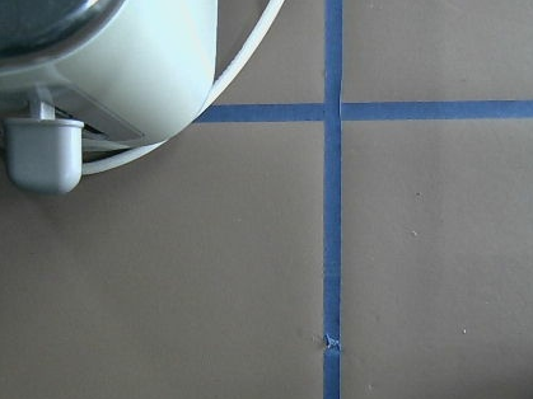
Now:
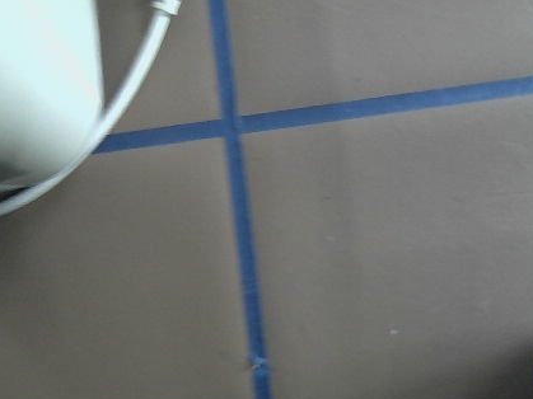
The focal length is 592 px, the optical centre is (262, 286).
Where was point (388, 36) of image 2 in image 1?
[500, 40]
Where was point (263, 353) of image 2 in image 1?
[338, 335]
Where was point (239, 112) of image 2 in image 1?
[343, 99]
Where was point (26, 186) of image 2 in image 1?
[133, 147]
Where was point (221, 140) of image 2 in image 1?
[322, 124]
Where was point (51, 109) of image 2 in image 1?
[182, 80]
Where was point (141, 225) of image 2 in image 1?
[234, 198]
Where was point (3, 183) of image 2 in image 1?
[116, 143]
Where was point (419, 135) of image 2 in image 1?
[516, 142]
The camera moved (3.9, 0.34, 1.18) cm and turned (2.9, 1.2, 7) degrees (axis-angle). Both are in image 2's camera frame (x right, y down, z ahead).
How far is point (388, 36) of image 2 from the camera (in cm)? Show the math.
In image 1: (500, 40)
Lens distortion: small
With the camera's turn undone = (500, 40) rotated by (-2.9, -1.2, -7) degrees = (452, 51)
Disparity in x = 452 − 388 = 64 px
Pixels from centre = 452 − 262 = 190 px
Depth = (focal length × move right − pixels from centre × move ahead) ÷ disparity = (592 × 3.9 − 190 × 1.18) ÷ 64 = (2308.8 − 224.2) ÷ 64 = 2084.6 ÷ 64 = 32.6 cm
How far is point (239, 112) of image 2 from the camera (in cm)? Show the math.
In image 1: (343, 99)
Lens distortion: small
With the camera's turn undone = (343, 99) rotated by (-2.9, -1.2, -7) degrees = (308, 124)
Disparity in x = 308 − 239 = 69 px
Pixels from centre = 308 − 262 = 46 px
Depth = (focal length × move right − pixels from centre × move ahead) ÷ disparity = (592 × 3.9 − 46 × 1.18) ÷ 69 = (2308.8 − 54.28) ÷ 69 = 2254.52 ÷ 69 = 32.7 cm
